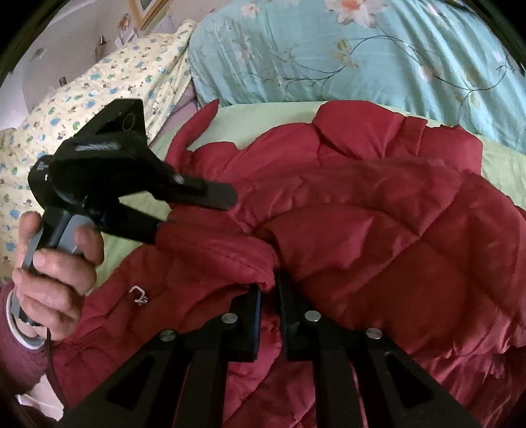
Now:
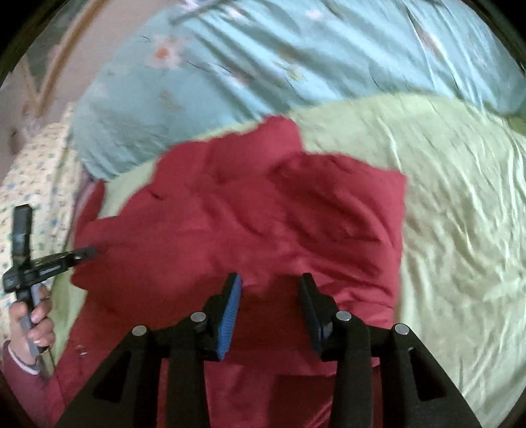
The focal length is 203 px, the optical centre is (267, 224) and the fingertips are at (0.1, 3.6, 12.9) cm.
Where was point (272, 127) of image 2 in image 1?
[467, 137]
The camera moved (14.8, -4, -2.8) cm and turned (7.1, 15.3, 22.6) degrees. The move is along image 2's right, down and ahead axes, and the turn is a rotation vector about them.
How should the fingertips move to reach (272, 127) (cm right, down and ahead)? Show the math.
In image 1: (467, 137)
Lens distortion: too large to triangulate
Estimated depth ≈ 24.5 cm
Right of the camera ≈ 0.7 cm
Down from the camera ≈ -12.7 cm
From the fingertips = (right, down, depth) − fingertips = (0.7, -12.7, 24.5) − (0.1, 3.6, 12.9) = (0.6, -16.3, 11.6) cm
Between the fingers? no
